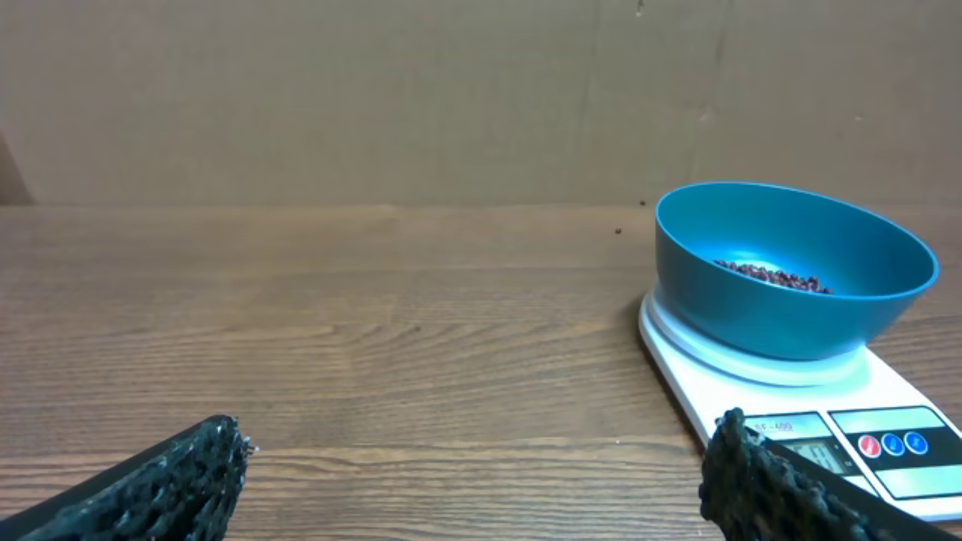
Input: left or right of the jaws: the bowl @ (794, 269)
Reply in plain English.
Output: Right for the bowl @ (794, 269).
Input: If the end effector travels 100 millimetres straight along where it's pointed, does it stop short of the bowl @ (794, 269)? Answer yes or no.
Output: Yes.
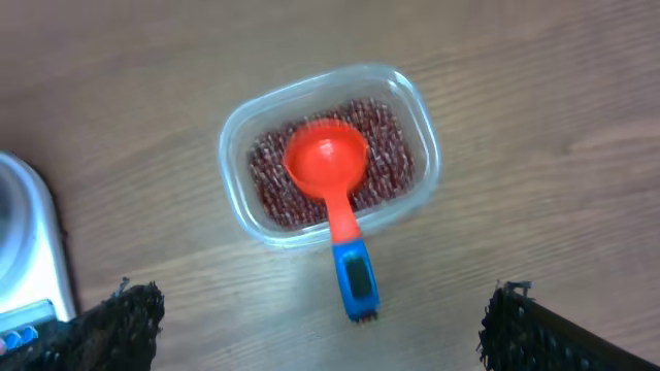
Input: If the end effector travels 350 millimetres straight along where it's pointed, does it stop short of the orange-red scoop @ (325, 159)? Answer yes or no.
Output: No.
